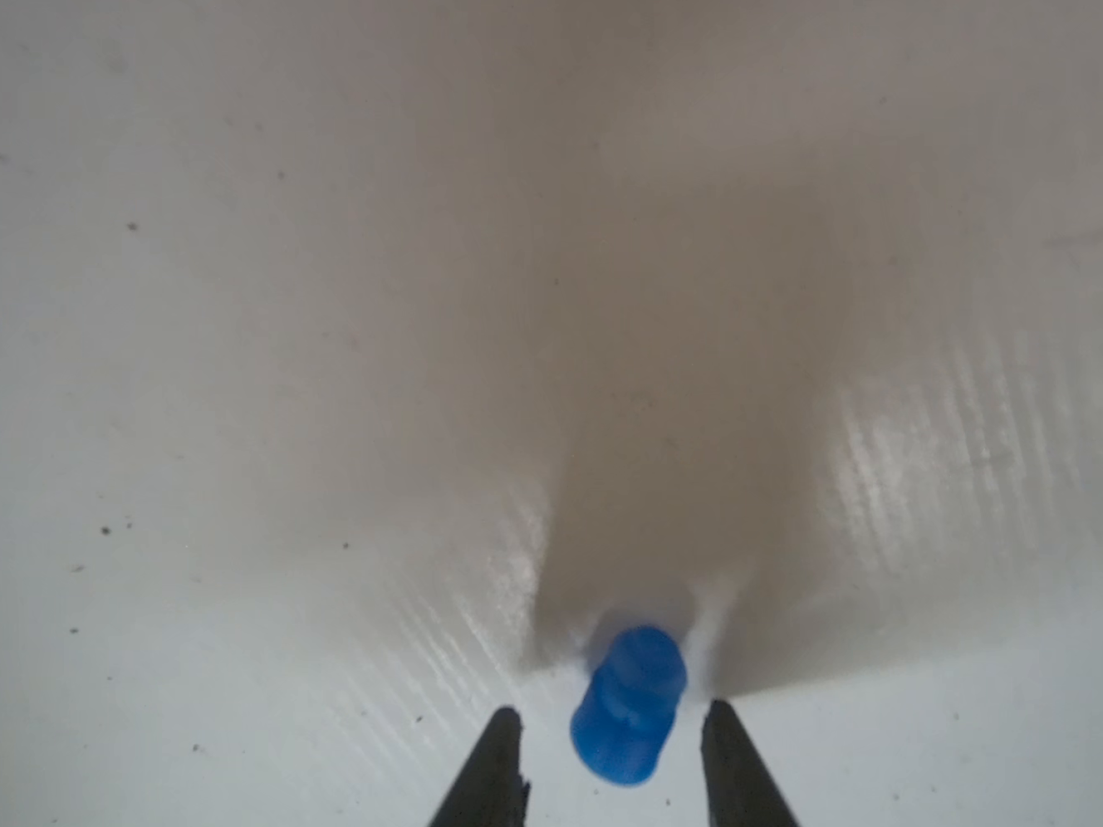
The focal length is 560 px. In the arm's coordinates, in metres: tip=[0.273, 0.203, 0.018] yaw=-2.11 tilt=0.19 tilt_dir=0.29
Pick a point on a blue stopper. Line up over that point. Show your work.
Blue stopper: pixel (633, 690)
Going straight down, the gripper lands at: (603, 739)
Gap right in the image ≈ 0.005 m
Gap up in the image ≈ 0.010 m
Image right, in the arm's axes = (cos(yaw), sin(yaw)) = (cos(-2.11), sin(-2.11)) = (-0.513, -0.858)
Image up, in the arm's axes = (-sin(yaw), cos(yaw)) = (0.858, -0.513)
Move = gap right × image right + gap up × image up = 0.005 × (-0.513, -0.858) + 0.010 × (0.858, -0.513) = (0.006, -0.009) m
New position = tip + move = (0.273, 0.203) + (0.006, -0.009) = (0.279, 0.194) m
Distance to move = √(0.006² + (-0.009)²) = 0.011 m
Lined up to begin with (within 0.02 m)? 0.011 < 0.02, so yes
